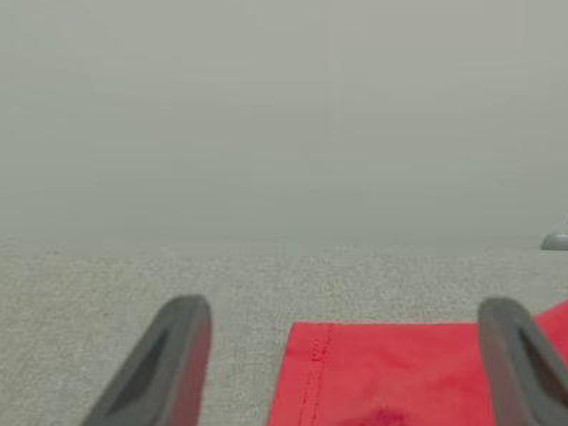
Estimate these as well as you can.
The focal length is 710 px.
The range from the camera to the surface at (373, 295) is 0.363 meters.
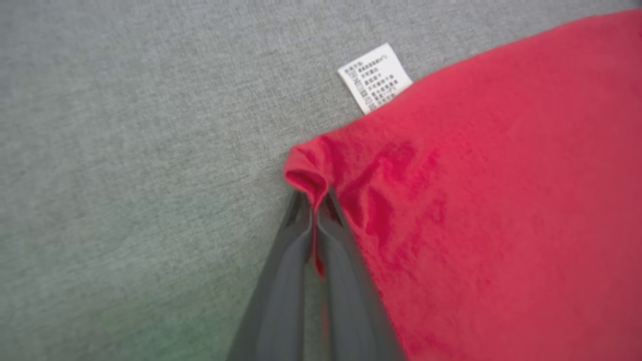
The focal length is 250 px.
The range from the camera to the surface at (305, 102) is 0.098 meters.
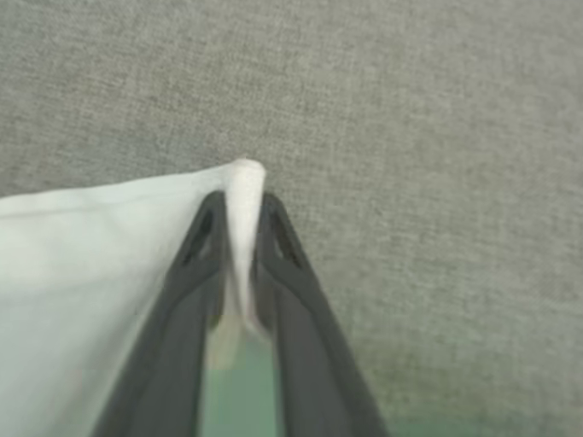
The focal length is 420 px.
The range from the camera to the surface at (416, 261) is 0.100 meters.
